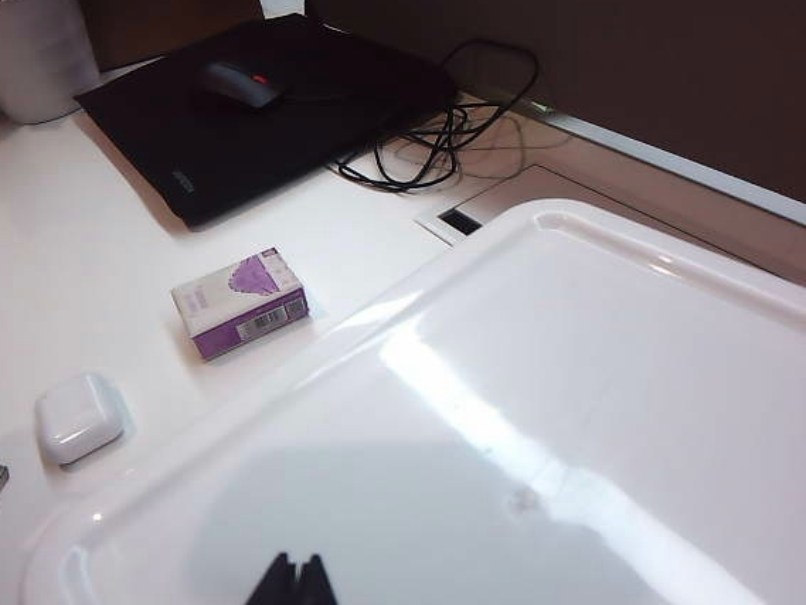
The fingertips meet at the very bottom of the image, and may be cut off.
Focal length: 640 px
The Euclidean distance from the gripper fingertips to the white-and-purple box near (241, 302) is 12 inches.
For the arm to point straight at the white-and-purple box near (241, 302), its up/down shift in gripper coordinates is 4 inches down.
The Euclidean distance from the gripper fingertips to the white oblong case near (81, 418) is 12 inches.
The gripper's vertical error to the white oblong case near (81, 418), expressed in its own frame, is 6 inches down.
